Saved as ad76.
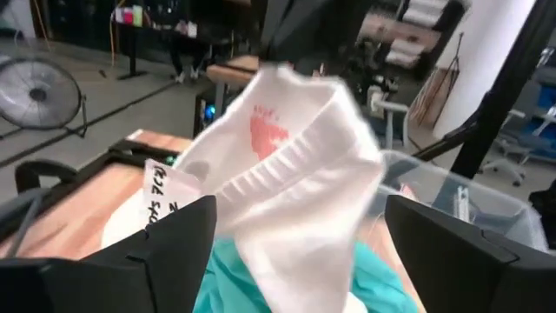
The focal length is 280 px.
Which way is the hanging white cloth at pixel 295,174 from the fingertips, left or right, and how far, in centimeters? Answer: 0.3 cm to the left
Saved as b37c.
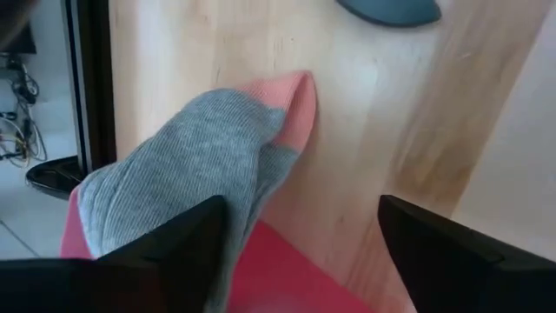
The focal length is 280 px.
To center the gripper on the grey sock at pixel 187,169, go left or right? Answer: Left
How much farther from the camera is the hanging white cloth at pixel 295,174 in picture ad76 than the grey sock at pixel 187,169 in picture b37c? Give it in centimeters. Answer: 2.6 cm
